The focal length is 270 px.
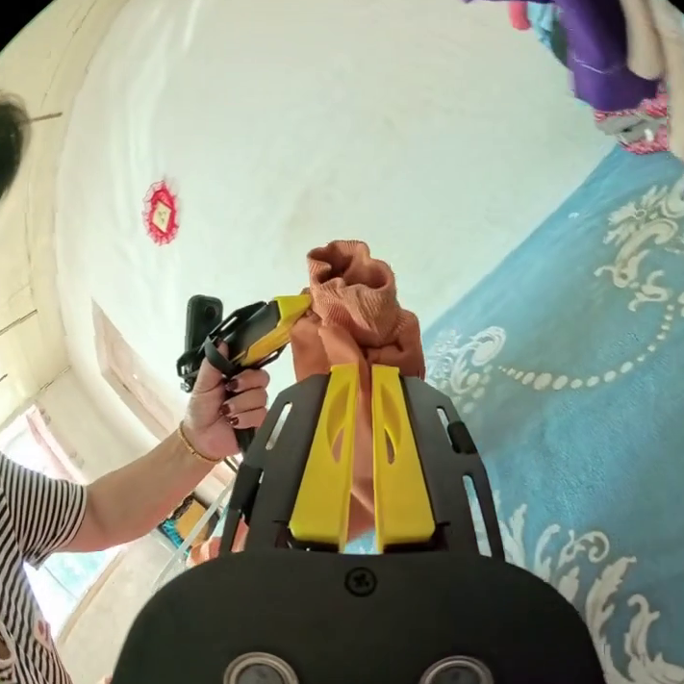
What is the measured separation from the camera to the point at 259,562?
0.043 meters

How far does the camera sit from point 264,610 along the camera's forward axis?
0.112 feet

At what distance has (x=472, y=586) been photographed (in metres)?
0.035

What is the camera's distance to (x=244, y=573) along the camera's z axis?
0.132 ft

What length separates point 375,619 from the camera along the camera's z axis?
32 millimetres

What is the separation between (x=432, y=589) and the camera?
0.037 metres

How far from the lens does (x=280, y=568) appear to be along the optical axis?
0.138 feet
